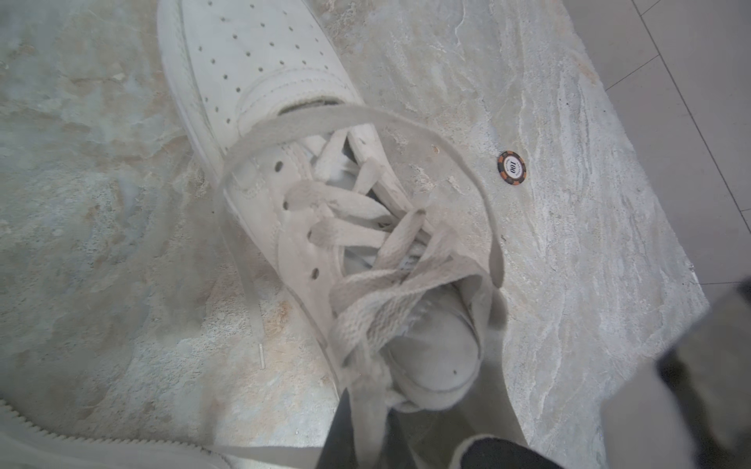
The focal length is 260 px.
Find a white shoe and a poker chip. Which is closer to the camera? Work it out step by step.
White shoe: at (254, 85), depth ≈ 13.3 cm
Poker chip: at (512, 168), depth ≈ 30.6 cm
Compare the depths: 13.3 < 30.6
Closer to the camera: white shoe
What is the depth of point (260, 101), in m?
0.131
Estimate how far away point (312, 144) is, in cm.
13.0
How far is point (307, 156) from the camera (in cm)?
12.8
